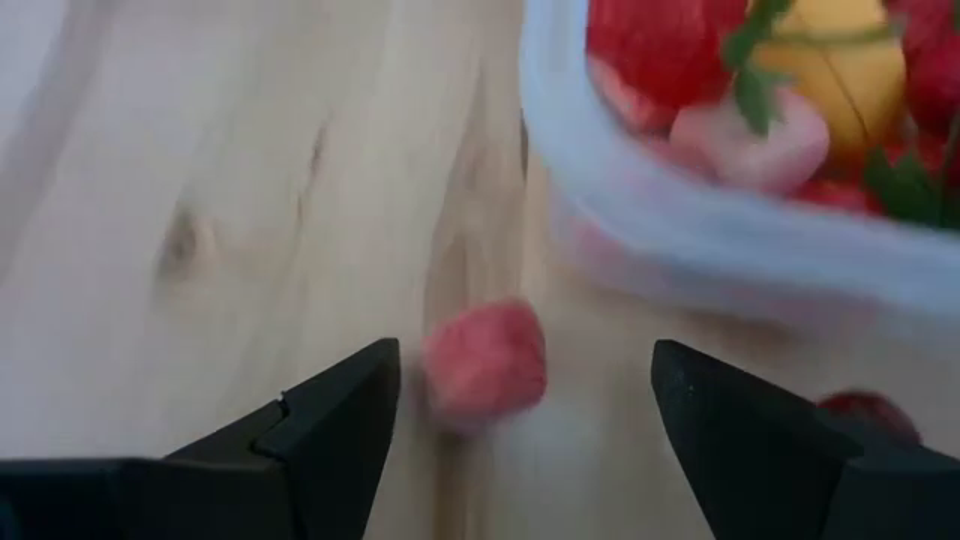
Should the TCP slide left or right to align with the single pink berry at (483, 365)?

Left

